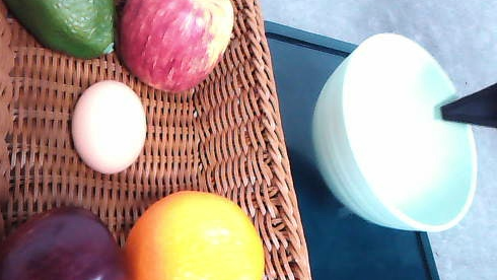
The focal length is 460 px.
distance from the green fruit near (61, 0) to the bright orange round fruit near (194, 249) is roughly 0.16m
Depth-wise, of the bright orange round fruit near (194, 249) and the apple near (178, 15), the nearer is the bright orange round fruit.
